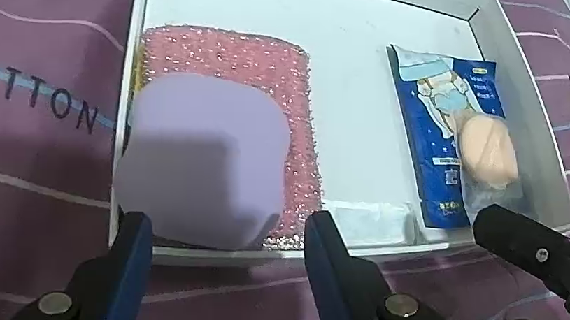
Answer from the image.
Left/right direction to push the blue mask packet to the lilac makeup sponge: left.
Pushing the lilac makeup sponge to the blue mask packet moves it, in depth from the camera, farther
